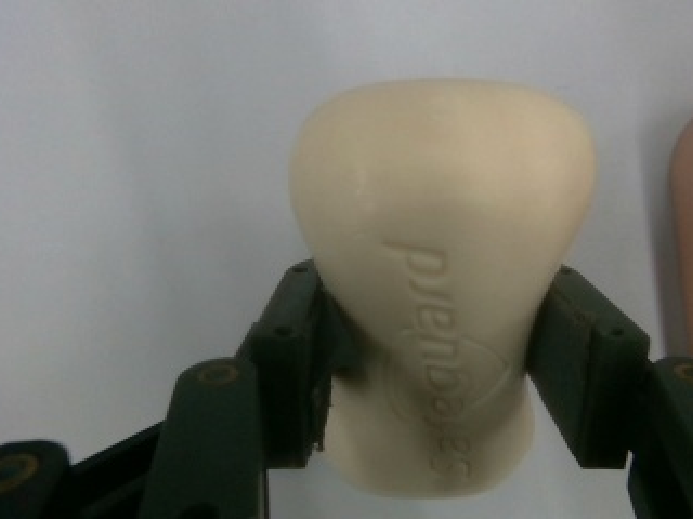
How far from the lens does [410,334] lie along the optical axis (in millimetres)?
78

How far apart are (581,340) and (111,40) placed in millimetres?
143

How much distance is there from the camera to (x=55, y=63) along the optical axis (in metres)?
0.14

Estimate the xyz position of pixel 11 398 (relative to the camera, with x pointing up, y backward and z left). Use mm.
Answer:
(-45, -158, 106)

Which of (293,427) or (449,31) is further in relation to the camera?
(449,31)

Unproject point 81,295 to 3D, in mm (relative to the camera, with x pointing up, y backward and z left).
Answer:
(-11, -149, 81)

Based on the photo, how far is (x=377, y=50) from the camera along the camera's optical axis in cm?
12.9

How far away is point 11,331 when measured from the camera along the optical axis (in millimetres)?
154

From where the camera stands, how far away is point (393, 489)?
0.09 meters

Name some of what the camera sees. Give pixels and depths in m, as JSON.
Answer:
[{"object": "soap", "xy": [440, 260], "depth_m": 0.071}]

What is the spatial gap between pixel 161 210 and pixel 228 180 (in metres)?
0.02

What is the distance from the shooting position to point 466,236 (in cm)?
7.0

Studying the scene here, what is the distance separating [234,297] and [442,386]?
8.0 centimetres

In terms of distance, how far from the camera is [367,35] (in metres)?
0.13

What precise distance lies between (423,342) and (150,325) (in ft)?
0.33

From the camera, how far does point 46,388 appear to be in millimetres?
156

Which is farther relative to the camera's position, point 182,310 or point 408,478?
point 182,310
